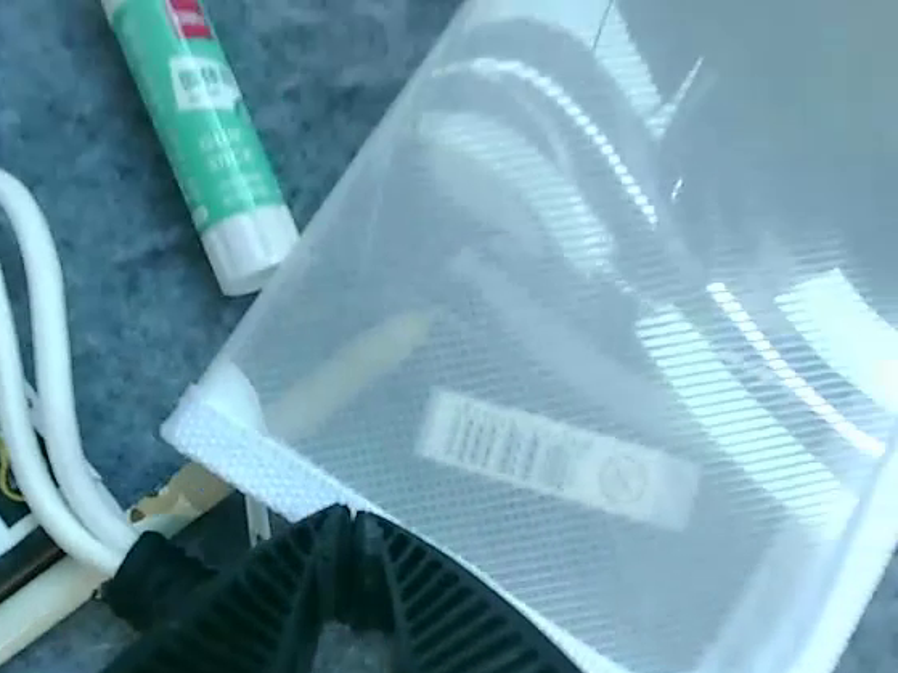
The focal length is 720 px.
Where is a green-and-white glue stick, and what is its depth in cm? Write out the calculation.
Pixel: (182, 73)
Endpoints: (165, 151), (248, 116)
Span in the image = sqrt((248 - 165)^2 + (151 - 116)^2) = 90 px
True span ≈ 1.9 cm
Distance from the camera = focal length * true span / span in the image = 720 * 1.9 / 90 = 15.2 cm
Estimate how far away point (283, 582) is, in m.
0.105
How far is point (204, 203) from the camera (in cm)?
15.4
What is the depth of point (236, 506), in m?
0.165
